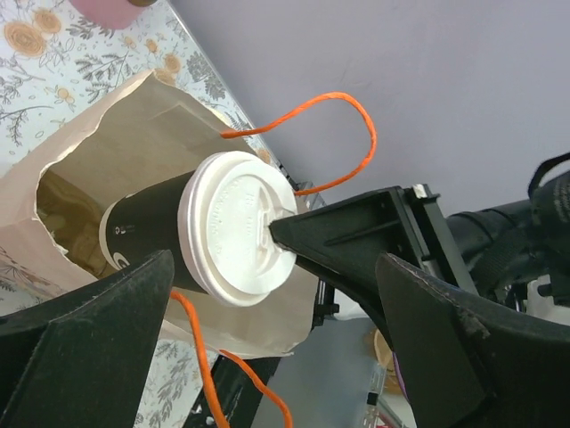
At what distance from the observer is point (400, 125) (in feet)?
2.033

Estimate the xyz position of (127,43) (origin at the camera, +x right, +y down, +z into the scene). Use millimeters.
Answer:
(-217, -250, 498)

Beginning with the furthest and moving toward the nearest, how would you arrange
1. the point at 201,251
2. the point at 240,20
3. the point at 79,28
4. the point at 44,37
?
the point at 240,20 → the point at 79,28 → the point at 44,37 → the point at 201,251

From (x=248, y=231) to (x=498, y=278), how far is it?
0.531ft

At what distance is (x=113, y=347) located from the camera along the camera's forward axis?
9.6cm

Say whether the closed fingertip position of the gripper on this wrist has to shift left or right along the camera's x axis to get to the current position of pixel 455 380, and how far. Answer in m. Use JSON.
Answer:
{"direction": "right", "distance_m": 0.044}

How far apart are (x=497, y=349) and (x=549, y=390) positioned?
11 mm

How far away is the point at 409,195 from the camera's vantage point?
0.715 ft

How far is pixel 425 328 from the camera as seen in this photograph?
0.328 feet

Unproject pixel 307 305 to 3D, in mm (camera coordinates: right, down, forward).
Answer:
(26, 76, 301)

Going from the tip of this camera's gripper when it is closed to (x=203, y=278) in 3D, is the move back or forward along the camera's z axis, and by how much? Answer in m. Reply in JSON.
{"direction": "forward", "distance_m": 0.028}

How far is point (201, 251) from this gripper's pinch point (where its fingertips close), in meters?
0.043

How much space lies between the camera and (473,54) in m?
0.500

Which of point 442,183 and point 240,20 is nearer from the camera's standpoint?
point 240,20

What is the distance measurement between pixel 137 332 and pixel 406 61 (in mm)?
567

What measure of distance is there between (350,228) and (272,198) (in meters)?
0.054

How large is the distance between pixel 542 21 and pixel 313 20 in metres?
0.309

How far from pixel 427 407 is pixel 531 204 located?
18.3 centimetres

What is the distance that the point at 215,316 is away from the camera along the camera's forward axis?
0.321 metres

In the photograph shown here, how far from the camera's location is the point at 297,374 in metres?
0.692

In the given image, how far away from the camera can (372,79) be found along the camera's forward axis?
1.903 ft

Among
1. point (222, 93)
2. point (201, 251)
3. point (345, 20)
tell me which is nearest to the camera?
point (201, 251)

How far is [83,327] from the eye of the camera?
0.081 meters

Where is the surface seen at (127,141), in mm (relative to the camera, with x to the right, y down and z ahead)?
(-121, -61, 281)

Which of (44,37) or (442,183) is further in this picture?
(442,183)

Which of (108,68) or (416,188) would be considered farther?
(108,68)

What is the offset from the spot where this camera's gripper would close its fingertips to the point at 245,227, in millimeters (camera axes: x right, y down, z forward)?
(-17, -12, 49)
